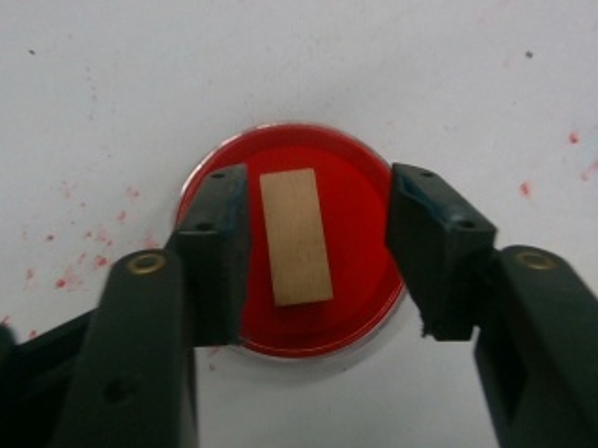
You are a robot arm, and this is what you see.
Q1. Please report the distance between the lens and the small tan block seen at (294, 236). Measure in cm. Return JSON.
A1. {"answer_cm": 11}

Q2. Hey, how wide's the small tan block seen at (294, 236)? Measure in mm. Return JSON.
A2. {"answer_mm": 15}

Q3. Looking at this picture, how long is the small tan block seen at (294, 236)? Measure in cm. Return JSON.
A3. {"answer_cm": 3}

